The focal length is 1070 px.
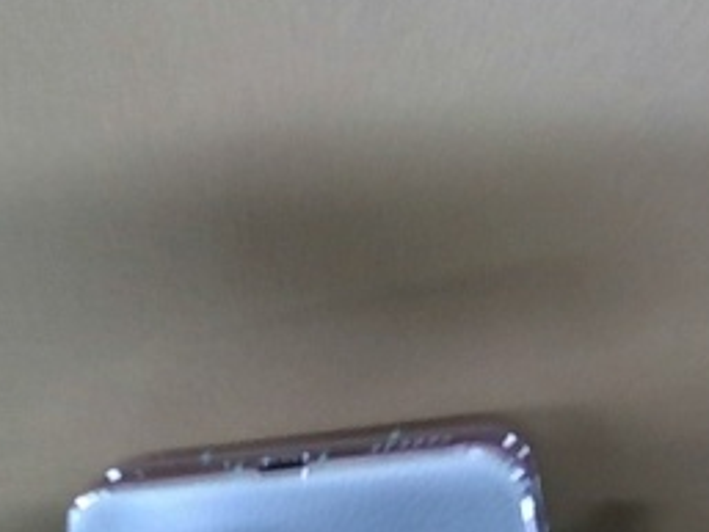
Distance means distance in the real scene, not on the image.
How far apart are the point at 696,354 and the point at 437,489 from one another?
0.155ft

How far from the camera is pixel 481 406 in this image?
0.585 ft

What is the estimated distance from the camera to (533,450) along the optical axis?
17.8 centimetres

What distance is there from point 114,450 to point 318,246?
5.1 cm

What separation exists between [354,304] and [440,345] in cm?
1.6

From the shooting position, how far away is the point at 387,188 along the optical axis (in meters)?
0.172

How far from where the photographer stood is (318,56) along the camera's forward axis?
0.556 feet

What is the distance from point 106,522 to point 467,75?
0.089 m

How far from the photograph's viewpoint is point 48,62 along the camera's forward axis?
177mm

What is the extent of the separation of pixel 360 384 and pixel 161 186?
46 millimetres

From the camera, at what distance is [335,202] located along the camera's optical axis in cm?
17.4

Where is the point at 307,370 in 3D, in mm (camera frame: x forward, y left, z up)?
(182, 7, -17)

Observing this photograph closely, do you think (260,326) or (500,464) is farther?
(260,326)

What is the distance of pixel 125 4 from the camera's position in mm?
173

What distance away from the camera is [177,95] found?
174 mm

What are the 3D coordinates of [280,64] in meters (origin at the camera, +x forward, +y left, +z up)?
(0.171, 0.012, 0.032)

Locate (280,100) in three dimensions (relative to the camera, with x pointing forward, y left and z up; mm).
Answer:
(172, 12, 27)

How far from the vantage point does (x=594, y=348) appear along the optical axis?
17.3 centimetres

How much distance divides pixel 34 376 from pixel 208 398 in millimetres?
30
